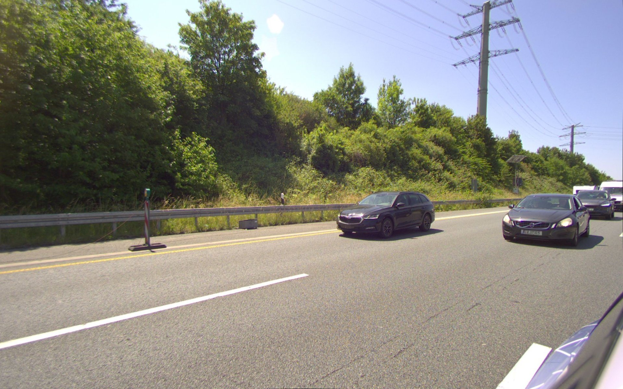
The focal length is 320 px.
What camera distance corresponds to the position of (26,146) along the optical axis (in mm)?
11130

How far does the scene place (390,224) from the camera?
10301 millimetres

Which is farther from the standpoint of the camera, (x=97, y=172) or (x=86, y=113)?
(x=86, y=113)

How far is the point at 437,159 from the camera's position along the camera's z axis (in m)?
37.8

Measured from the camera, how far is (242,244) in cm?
872

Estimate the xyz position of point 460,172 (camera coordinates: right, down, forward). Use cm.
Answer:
(1773, -204, 3717)

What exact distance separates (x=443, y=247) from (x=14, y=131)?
1351cm

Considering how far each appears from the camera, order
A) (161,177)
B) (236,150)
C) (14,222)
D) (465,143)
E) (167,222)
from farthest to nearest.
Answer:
1. (465,143)
2. (236,150)
3. (161,177)
4. (167,222)
5. (14,222)

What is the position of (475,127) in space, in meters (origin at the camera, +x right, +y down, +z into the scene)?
(27.95, -10.03, 53.40)

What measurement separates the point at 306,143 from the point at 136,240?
16.3 meters

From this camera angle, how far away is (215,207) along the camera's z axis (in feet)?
42.0

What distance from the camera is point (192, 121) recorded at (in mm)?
20073

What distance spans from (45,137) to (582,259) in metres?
15.9

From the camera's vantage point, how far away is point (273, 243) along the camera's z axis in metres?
8.93

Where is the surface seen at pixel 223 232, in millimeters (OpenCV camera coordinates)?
(-2880, 1403, 11108)

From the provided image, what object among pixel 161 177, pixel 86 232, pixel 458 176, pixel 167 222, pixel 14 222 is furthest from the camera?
pixel 458 176

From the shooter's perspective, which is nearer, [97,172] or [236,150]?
[97,172]

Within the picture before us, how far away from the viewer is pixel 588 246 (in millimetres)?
8751

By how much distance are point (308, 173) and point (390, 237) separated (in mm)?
12216

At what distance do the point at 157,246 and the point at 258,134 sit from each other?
57.8 feet

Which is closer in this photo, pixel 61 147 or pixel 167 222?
pixel 167 222

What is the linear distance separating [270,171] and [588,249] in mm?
15454

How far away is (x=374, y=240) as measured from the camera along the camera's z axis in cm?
971
